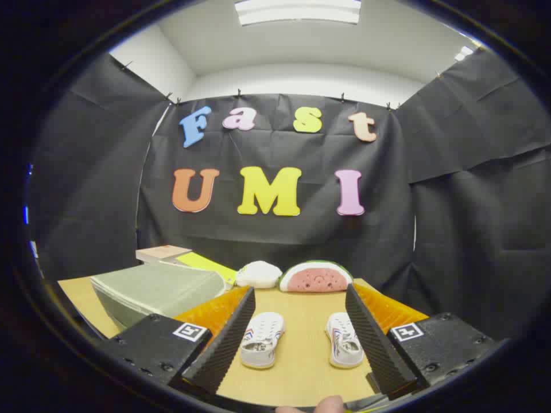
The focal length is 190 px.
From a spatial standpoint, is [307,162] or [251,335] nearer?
[251,335]

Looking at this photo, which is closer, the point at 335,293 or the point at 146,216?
the point at 335,293

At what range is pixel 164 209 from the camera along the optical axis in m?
1.055

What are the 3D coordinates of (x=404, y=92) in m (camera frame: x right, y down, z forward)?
(1.220, -1.361, 1.135)

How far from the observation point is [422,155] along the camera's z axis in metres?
0.848

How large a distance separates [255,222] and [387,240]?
31.13 inches

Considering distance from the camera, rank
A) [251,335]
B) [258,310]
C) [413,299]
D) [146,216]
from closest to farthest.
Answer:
[251,335] < [258,310] < [413,299] < [146,216]

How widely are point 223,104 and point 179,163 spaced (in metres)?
0.652

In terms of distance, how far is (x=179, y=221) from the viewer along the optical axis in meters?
1.041

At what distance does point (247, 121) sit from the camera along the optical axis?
1.177m

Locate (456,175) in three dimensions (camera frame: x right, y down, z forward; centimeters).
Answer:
(90.7, -19.5, 58.1)

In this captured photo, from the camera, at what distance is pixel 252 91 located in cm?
129.0

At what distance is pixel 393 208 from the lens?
970 mm

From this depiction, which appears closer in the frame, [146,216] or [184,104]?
[146,216]

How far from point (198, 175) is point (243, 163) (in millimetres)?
301

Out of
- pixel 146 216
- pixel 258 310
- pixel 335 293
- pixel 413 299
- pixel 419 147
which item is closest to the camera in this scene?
pixel 258 310

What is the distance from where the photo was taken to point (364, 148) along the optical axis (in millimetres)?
1075

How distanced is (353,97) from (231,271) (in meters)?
1.672

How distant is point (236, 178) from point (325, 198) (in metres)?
0.544

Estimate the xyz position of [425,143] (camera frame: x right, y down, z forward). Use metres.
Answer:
(0.918, -0.478, 0.805)

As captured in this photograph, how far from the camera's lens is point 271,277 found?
2.246 ft

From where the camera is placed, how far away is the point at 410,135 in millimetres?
947

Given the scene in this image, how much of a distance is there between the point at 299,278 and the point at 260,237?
0.414 metres
